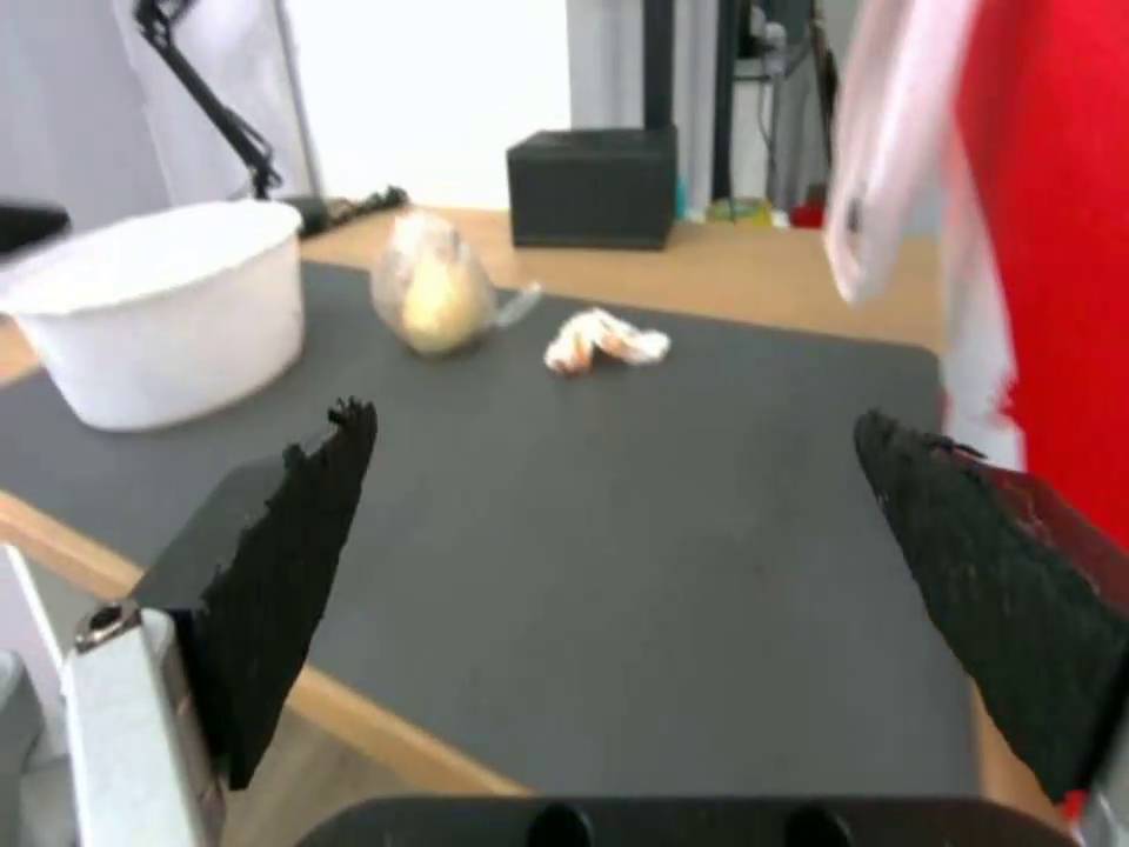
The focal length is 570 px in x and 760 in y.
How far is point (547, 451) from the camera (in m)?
0.407
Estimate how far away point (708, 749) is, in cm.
24.3
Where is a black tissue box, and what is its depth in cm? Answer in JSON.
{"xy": [586, 186], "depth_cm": 69.6}
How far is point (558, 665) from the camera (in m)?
0.280
